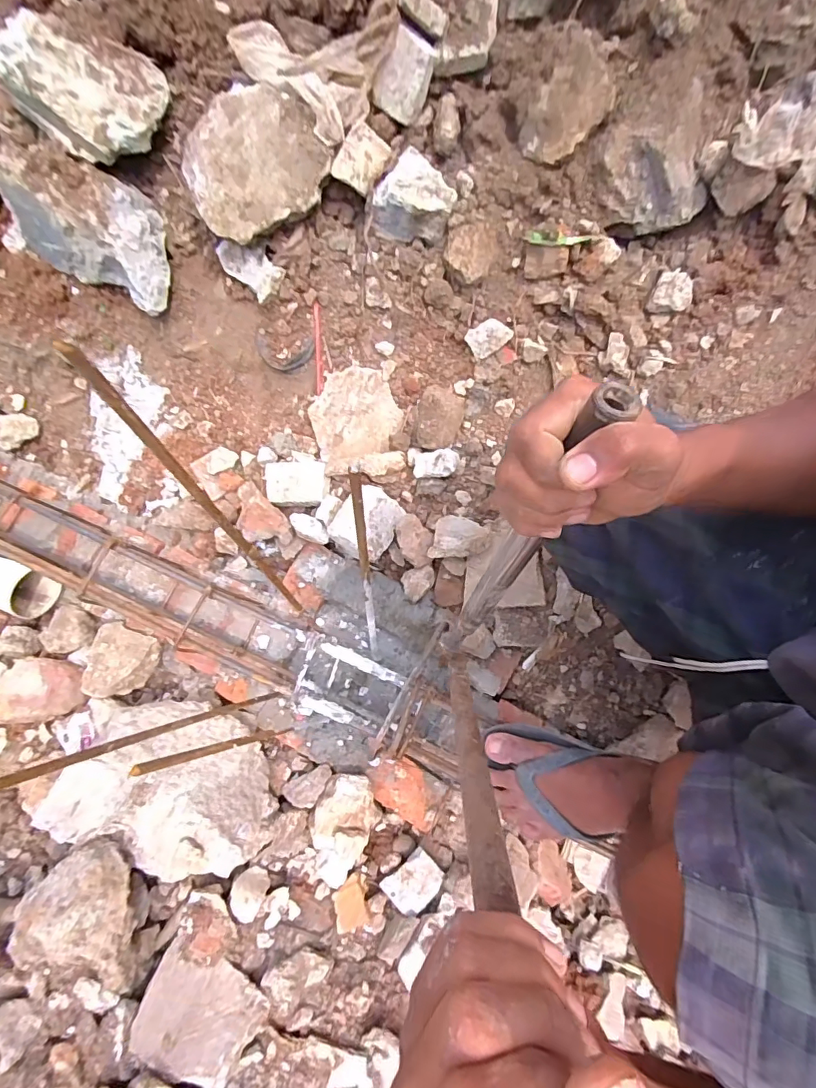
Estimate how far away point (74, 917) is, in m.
0.526
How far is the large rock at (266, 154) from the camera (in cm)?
69.1
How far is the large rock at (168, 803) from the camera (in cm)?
65.1
